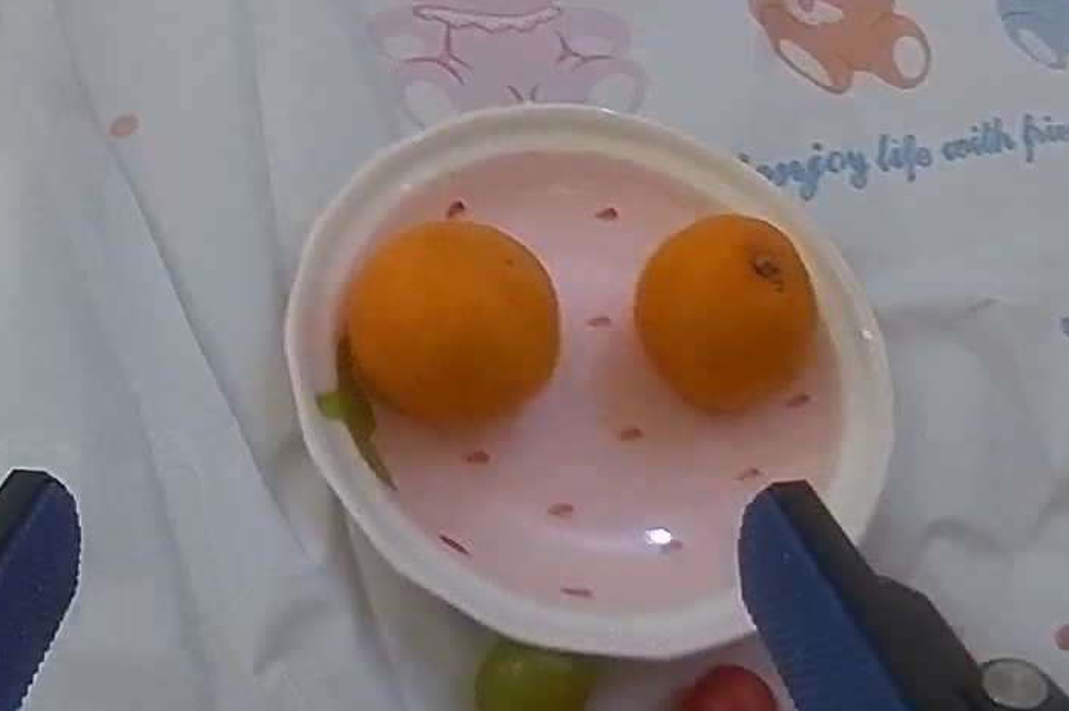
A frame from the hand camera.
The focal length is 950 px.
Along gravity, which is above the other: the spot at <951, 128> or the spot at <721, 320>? spot at <721, 320>
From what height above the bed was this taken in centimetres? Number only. 25.4
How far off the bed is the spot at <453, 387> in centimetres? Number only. 2.0
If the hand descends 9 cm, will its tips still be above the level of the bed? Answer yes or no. Yes
